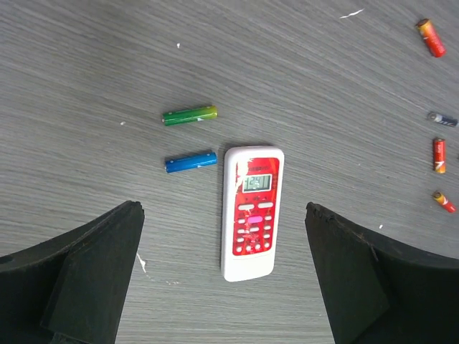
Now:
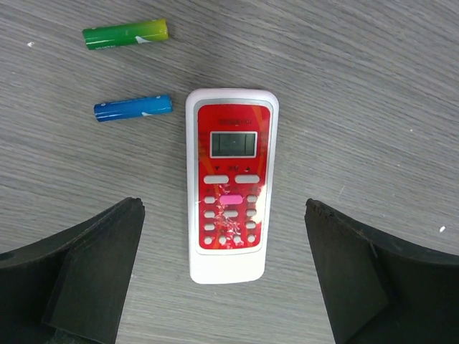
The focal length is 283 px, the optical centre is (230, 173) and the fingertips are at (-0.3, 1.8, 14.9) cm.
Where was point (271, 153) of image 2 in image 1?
[279, 186]
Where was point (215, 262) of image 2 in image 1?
[242, 264]
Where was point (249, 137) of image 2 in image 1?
[266, 177]
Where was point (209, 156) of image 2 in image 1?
[242, 191]
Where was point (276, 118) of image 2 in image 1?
[283, 164]
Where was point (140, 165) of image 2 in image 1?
[190, 200]
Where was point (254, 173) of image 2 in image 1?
[269, 201]
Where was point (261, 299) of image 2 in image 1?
[267, 290]
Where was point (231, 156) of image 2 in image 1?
[255, 190]
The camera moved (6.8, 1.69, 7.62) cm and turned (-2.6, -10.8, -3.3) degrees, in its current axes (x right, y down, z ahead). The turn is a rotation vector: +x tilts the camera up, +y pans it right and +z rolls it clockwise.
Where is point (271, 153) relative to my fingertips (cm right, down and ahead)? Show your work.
In image 1: (279, 186)
Lens distortion: small
Corrected for the turn = (279, 186) rotated by (2.6, 10.8, 3.3) degrees = (336, 178)
Parallax in x = 336 - 271 = 65 px
Pixels from centre = 336 - 230 = 106 px
Depth = (focal length * move right - pixels from centre * move ahead) / parallax = (283 * 6.8 - 106 * 7.62) / 65 = (1924.4 - 807.72) / 65 = 1116.68 / 65 = 17.2 cm
Right of the camera = (x - centre x) * depth / focal length = (271 - 230) * 17.2 / 283 = 2.5 cm
Down from the camera = (y - centre y) * depth / focal length = (153 - 173) * 17.2 / 283 = -1.2 cm
Offset = (right, down, depth) - fingertips = (2.5, -1.2, 17.2) - (-0.3, 1.8, 14.9) = (2.8, -3.0, 2.3) cm
Between the fingers? no
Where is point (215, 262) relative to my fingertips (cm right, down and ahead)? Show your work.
In image 1: (242, 264)
Lens distortion: small
Corrected for the turn = (242, 264) rotated by (2.6, 10.8, 3.3) degrees = (291, 254)
Parallax in x = 291 - 215 = 76 px
Pixels from centre = 291 - 230 = 61 px
Depth = (focal length * move right - pixels from centre * move ahead) / parallax = (283 * 6.8 - 61 * 7.62) / 76 = (1924.4 - 464.82) / 76 = 1459.58 / 76 = 19.2 cm
Right of the camera = (x - centre x) * depth / focal length = (215 - 230) * 19.2 / 283 = -1.0 cm
Down from the camera = (y - centre y) * depth / focal length = (262 - 173) * 19.2 / 283 = 6.0 cm
Offset = (right, down, depth) - fingertips = (-1.0, 6.0, 19.2) - (-0.3, 1.8, 14.9) = (-0.7, 4.2, 4.3) cm
Between the fingers? no
